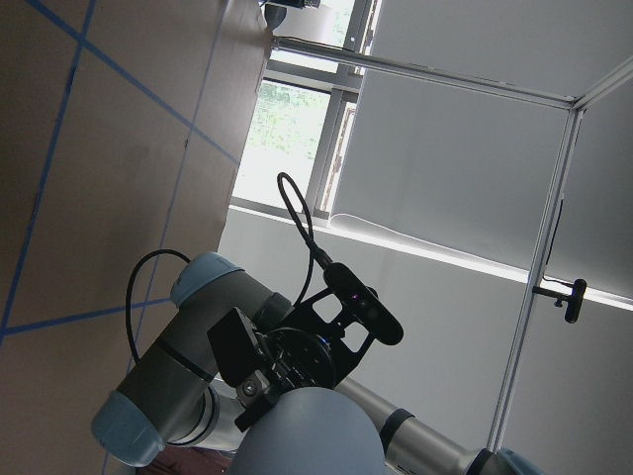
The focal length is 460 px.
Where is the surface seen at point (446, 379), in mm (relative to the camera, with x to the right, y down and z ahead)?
(678, 731, 2397)

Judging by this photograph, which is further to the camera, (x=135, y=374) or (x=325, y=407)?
(x=135, y=374)

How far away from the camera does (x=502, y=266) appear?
7.920 feet

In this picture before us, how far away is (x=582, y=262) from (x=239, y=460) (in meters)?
2.641

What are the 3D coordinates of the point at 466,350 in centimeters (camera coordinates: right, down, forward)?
(77.9, 57.9, 238.9)

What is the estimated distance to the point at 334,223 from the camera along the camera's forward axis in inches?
98.33

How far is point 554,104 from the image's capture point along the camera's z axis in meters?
1.289

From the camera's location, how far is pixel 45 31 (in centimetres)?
54.1

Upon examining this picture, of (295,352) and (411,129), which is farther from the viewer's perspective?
(411,129)

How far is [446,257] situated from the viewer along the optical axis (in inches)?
95.98

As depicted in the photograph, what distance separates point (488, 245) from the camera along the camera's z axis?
2.429 metres

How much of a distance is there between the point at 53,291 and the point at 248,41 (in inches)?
32.14

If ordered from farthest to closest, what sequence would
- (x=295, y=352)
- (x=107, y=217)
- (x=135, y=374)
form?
(x=107, y=217)
(x=135, y=374)
(x=295, y=352)

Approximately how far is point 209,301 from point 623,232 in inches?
100.85

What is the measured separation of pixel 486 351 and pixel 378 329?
87.00 inches

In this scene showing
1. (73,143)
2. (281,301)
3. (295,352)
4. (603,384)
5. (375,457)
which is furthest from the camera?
(603,384)

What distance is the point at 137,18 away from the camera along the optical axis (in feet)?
2.334

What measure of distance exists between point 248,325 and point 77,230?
19.30 inches

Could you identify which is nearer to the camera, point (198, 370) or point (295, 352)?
point (295, 352)

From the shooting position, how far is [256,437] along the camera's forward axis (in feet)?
0.705

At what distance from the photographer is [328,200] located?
9.056ft

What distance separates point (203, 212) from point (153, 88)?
431mm

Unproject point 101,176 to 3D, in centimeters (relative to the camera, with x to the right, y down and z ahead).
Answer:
(-33.9, -9.9, 72.3)
